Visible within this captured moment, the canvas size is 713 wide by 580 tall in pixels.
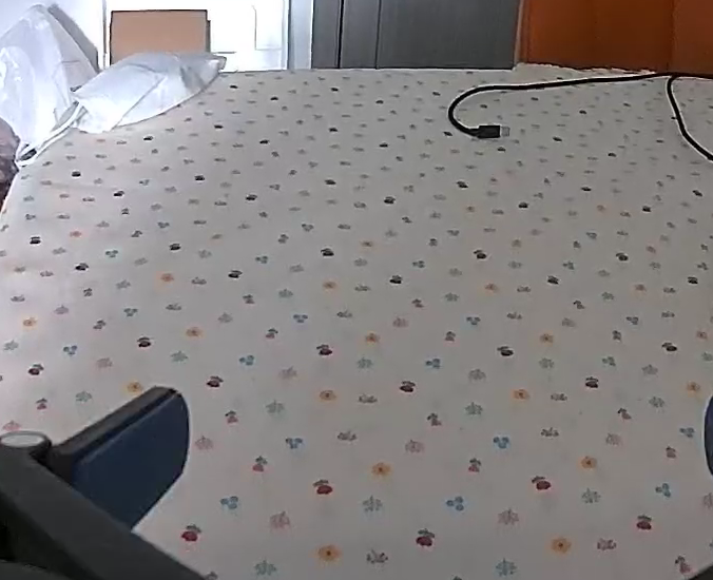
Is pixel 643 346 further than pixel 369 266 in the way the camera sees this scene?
No

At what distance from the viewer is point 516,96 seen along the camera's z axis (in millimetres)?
685

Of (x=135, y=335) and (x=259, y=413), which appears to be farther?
(x=135, y=335)

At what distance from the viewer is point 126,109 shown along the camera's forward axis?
58.1 centimetres

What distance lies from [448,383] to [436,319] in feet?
0.166

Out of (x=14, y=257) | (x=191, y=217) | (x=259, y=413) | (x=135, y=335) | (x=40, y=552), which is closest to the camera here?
(x=40, y=552)

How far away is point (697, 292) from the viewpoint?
43.5 cm

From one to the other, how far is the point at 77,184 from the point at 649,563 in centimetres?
42.3

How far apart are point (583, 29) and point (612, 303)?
58.8 centimetres

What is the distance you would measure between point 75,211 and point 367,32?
156.4cm

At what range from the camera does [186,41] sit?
181.7cm

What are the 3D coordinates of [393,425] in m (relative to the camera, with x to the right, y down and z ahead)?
(0.016, 0.060, 0.345)

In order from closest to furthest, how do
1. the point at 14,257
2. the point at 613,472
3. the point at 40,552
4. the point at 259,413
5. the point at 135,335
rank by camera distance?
1. the point at 40,552
2. the point at 613,472
3. the point at 259,413
4. the point at 135,335
5. the point at 14,257

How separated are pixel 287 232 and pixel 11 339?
179mm

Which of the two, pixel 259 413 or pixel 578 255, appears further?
pixel 578 255

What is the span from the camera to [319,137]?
593 millimetres

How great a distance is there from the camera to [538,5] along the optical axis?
86.2 centimetres

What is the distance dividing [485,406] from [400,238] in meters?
0.148

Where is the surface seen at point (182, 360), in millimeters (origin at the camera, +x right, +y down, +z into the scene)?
(-84, 35, 375)

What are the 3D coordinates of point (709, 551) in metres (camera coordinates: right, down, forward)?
(0.139, 0.110, 0.285)

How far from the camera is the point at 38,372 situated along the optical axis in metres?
0.361

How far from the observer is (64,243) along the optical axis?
1.489 feet

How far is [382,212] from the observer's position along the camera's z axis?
0.500 meters
